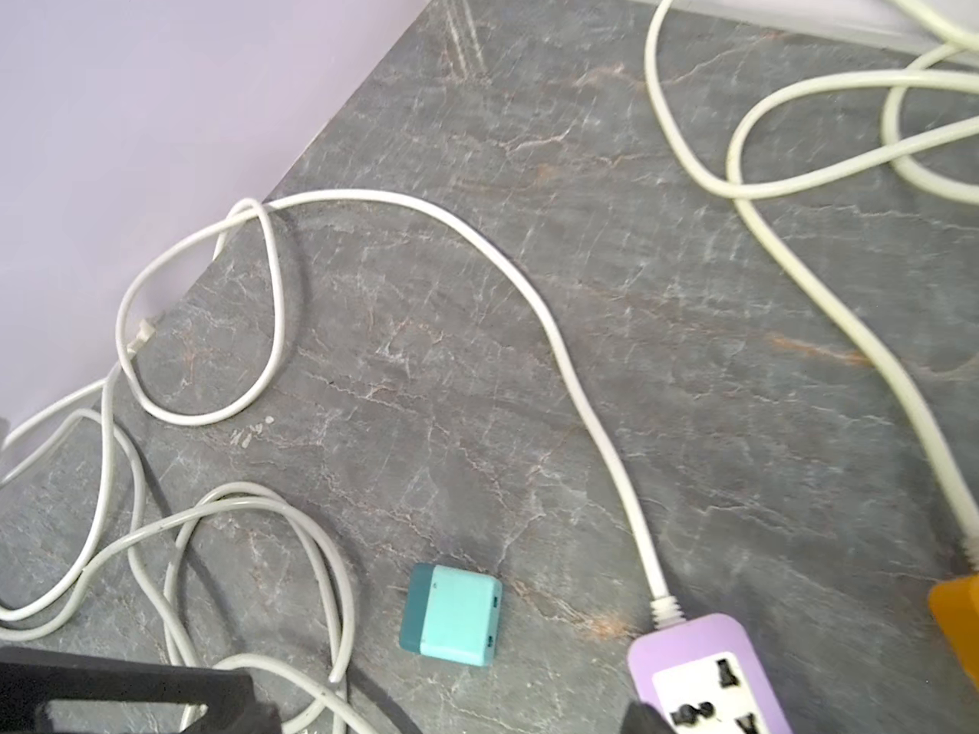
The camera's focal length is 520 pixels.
Pick the teal plug as your reference: is the purple socket strip to the left or to the right in the frame? -> right
Hey, can you tell me if the teal plug is narrower than 0.02 m? Reply YES or NO. -> NO
